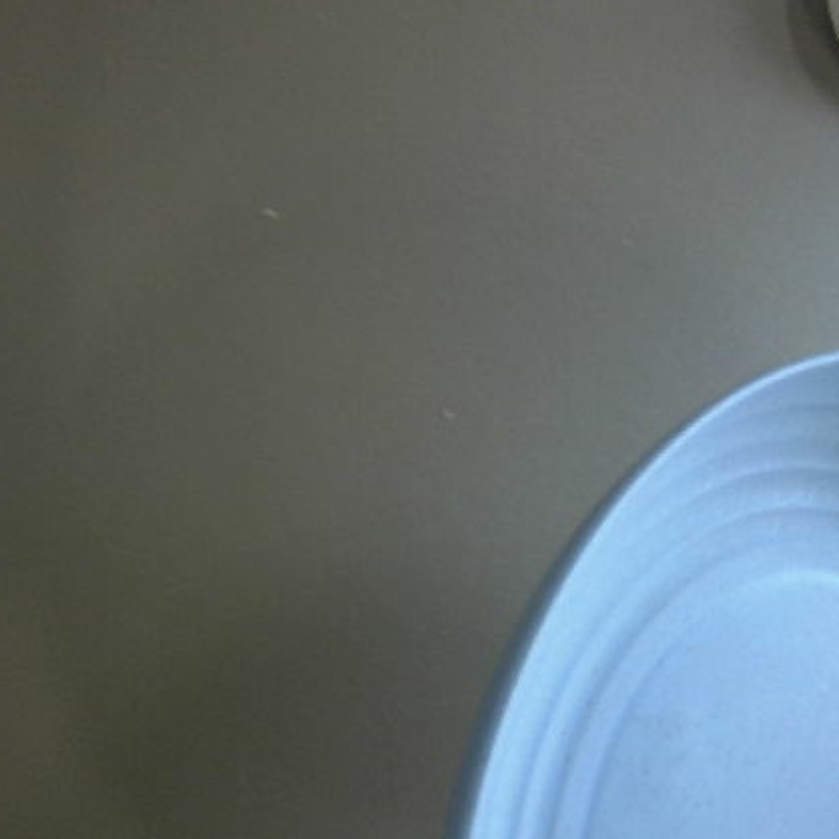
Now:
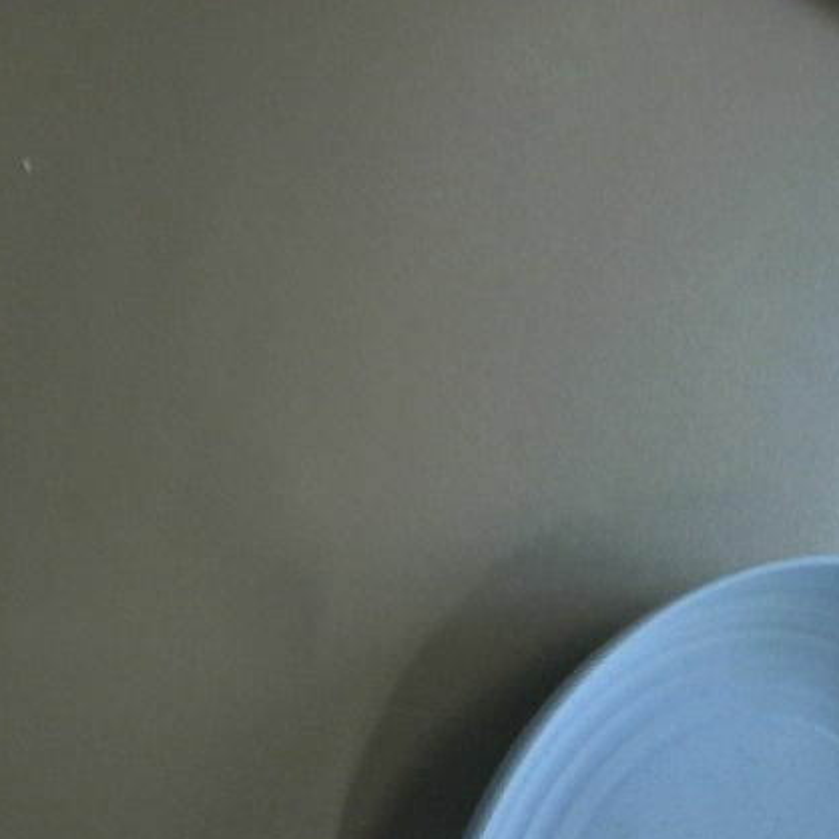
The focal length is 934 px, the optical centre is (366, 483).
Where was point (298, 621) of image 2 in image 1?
hidden
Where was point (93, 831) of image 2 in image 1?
out of view
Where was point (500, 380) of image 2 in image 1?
hidden
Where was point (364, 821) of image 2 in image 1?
out of view
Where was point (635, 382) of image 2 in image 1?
out of view
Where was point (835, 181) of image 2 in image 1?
out of view
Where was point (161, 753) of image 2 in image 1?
hidden
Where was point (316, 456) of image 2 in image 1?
hidden
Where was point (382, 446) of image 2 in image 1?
hidden
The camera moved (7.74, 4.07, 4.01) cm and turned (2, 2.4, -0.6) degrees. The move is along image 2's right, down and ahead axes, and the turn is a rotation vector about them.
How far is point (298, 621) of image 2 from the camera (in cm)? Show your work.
Match in image 1: hidden, so can't triangulate
Estimated depth ≈ 23.6 cm
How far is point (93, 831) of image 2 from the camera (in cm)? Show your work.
Match in image 1: out of view, so can't triangulate
Estimated depth ≈ 21.7 cm
